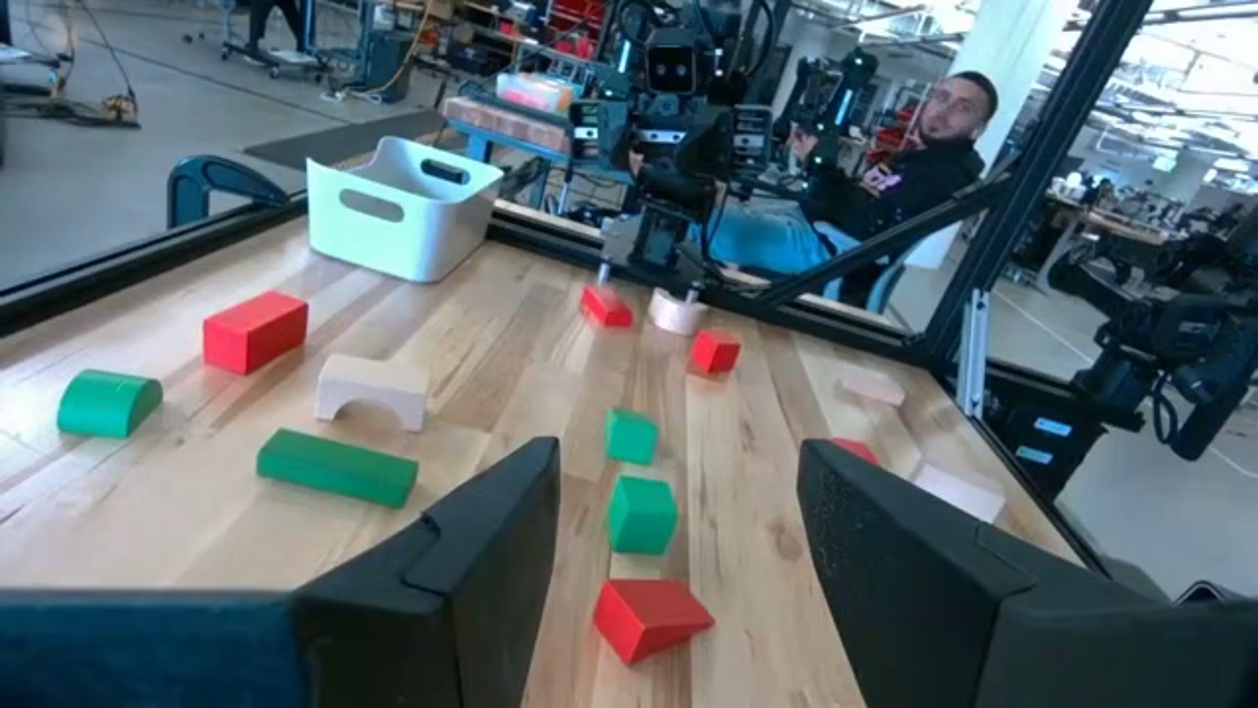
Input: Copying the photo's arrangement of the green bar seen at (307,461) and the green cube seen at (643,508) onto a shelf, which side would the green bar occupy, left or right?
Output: Left
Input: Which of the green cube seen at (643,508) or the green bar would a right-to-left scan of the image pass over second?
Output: The green bar
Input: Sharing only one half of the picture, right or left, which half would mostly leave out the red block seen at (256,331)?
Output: Right
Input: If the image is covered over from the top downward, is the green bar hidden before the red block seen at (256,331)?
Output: No
